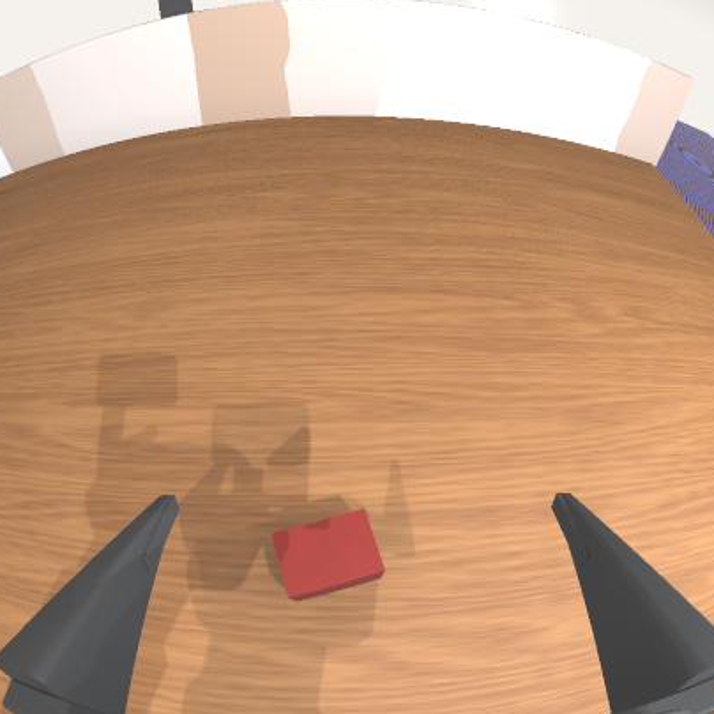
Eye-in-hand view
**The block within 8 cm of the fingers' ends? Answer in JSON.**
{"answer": false}

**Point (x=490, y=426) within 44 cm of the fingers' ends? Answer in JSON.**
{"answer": true}

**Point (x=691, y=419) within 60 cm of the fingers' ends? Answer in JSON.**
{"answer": true}

